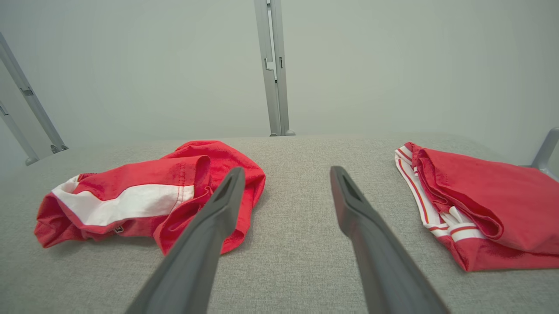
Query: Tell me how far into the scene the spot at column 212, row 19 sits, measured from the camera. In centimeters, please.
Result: 67.1 centimetres.
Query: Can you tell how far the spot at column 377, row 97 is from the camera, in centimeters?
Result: 74.2 centimetres.
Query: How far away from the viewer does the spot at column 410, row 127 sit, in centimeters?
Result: 77.8 centimetres.
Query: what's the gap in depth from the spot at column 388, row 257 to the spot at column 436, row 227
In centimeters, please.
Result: 15.6 centimetres.
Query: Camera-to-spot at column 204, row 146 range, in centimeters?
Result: 33.0 centimetres.
